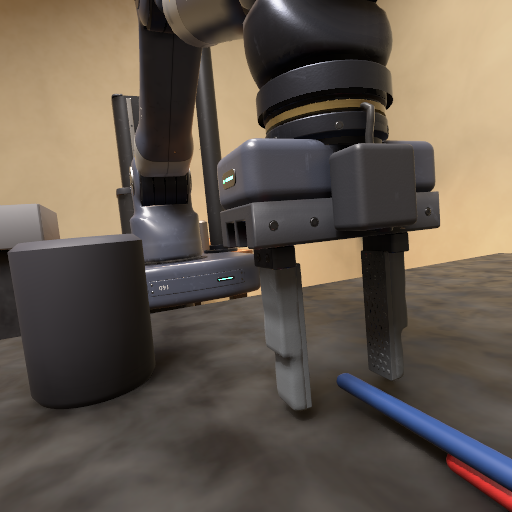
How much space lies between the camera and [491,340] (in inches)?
10.20

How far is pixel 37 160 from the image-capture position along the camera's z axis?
76.15 inches

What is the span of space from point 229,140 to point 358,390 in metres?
2.358

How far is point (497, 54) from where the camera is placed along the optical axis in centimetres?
170.7

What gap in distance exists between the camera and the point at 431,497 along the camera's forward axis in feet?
0.399

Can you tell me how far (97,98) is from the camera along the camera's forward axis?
80.26 inches

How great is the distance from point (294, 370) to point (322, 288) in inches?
14.39

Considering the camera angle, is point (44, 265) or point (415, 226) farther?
point (44, 265)

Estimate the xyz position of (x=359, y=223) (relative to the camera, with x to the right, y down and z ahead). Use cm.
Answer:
(4.3, -1.4, 14.3)

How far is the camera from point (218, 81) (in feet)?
7.592

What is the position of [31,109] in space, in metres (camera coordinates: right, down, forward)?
(-1.247, -0.813, 1.915)

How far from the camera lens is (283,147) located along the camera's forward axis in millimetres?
149

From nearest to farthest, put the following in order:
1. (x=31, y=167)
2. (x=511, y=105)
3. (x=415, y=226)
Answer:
1. (x=415, y=226)
2. (x=511, y=105)
3. (x=31, y=167)

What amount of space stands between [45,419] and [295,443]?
0.150 meters

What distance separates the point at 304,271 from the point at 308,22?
2.504 meters

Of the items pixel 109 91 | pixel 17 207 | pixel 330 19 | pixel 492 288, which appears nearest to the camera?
pixel 330 19

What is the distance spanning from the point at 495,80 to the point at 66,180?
235.3cm

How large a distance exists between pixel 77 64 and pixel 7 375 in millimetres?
2250

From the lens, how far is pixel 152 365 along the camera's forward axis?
0.822 feet

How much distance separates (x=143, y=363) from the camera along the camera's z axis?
0.781 ft

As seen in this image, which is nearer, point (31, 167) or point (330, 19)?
point (330, 19)

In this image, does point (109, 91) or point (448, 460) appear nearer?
point (448, 460)

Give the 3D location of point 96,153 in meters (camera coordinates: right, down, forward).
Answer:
(-0.947, -0.608, 2.047)
